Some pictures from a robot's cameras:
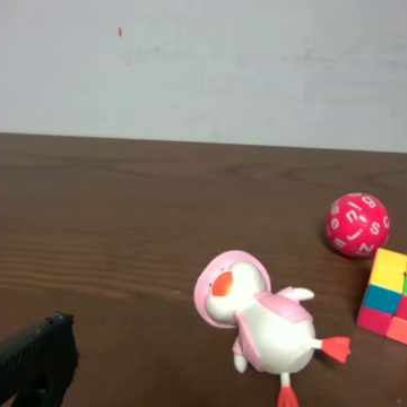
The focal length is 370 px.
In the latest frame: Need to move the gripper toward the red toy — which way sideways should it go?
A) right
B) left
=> A
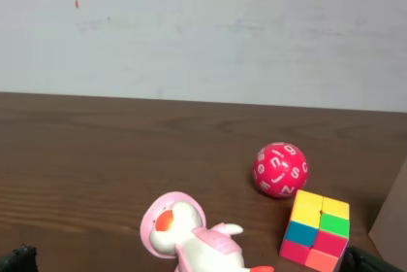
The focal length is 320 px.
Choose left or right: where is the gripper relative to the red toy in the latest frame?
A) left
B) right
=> A
